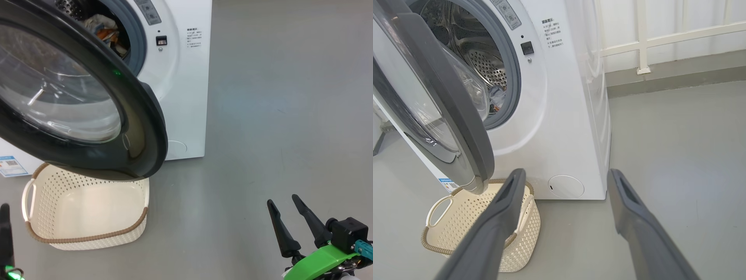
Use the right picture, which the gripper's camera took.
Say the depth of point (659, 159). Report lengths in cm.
69.3 centimetres
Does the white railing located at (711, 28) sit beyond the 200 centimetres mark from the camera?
No
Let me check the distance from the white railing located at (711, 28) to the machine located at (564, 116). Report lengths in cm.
106.5 centimetres
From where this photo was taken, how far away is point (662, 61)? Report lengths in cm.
119.7 centimetres
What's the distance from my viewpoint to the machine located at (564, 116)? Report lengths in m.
0.462 metres
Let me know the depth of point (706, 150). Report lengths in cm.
67.1 centimetres
